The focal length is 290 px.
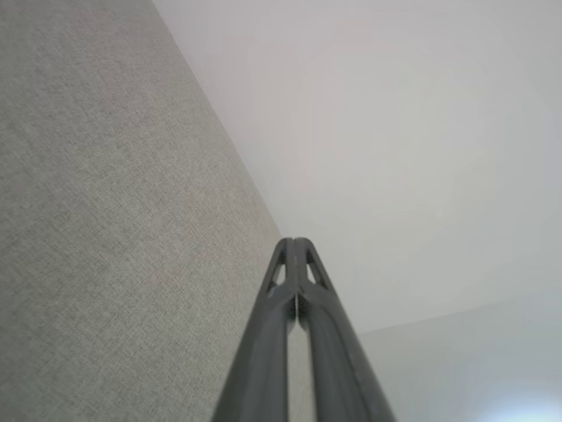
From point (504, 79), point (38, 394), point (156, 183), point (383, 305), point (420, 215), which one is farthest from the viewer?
point (383, 305)

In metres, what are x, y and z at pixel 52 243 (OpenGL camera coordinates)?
(-0.126, -0.018, -0.163)

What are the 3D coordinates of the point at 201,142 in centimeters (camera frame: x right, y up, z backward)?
(-9.2, 8.1, -35.0)

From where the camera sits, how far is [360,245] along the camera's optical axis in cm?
73.9

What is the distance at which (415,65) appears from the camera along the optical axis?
486 mm

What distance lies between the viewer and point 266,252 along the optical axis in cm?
39.7

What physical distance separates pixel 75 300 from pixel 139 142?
0.454 feet

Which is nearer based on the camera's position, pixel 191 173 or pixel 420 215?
pixel 191 173

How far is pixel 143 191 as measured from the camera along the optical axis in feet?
0.766

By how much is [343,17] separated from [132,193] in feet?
1.463

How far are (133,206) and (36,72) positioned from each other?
0.335 feet

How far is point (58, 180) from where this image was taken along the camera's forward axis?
17.7cm

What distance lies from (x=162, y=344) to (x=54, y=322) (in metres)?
0.070

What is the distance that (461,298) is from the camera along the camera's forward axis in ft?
2.608

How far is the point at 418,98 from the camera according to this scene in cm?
51.6

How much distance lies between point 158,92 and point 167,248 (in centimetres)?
17.2

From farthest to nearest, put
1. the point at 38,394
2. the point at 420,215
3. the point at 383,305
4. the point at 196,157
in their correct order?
the point at 383,305, the point at 420,215, the point at 196,157, the point at 38,394

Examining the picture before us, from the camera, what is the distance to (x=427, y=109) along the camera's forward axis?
20.62 inches

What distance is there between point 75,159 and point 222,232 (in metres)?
0.149

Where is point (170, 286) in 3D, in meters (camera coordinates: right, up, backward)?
(-0.084, -0.057, -0.222)

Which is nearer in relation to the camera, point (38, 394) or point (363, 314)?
point (38, 394)

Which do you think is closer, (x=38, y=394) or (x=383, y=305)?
(x=38, y=394)

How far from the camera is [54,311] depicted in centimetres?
15.3
